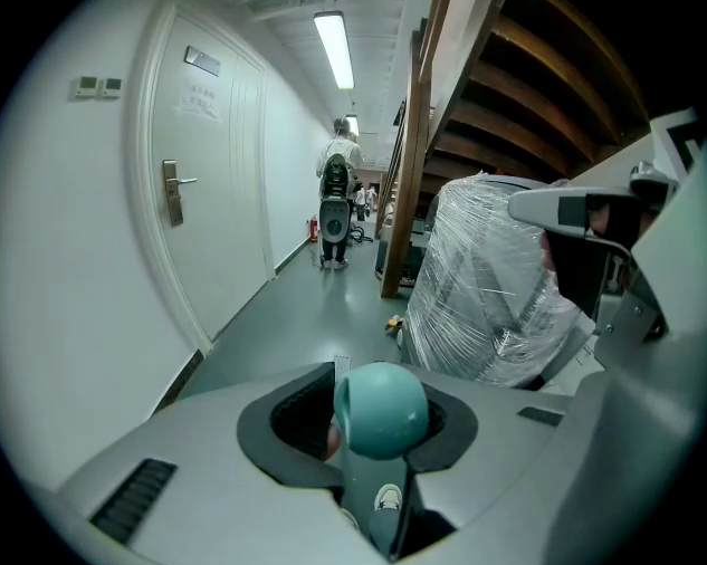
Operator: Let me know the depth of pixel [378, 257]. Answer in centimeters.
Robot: 199.8 centimeters
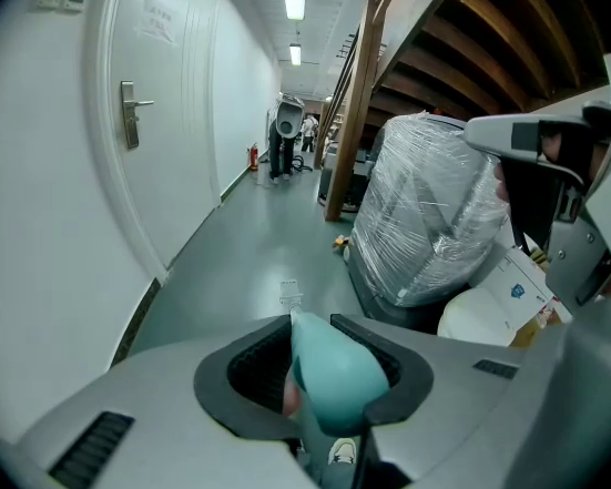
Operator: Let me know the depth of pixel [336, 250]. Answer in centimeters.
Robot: 149.4 centimeters
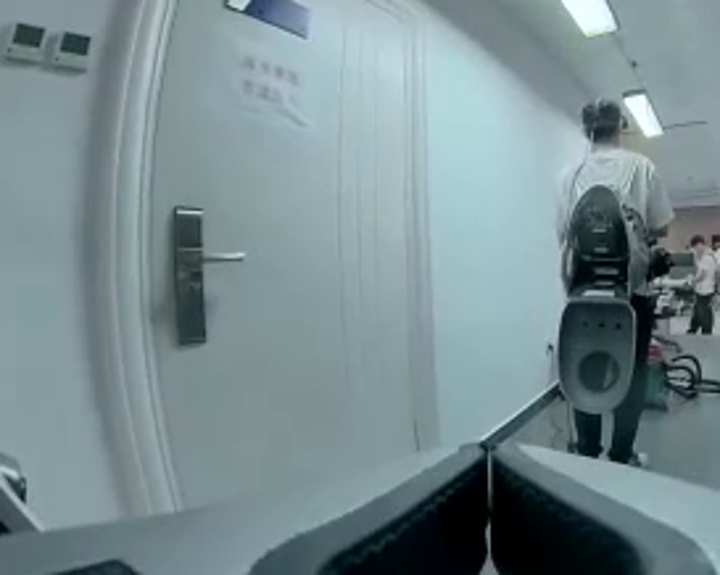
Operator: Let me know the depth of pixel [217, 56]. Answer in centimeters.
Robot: 108.6 centimeters
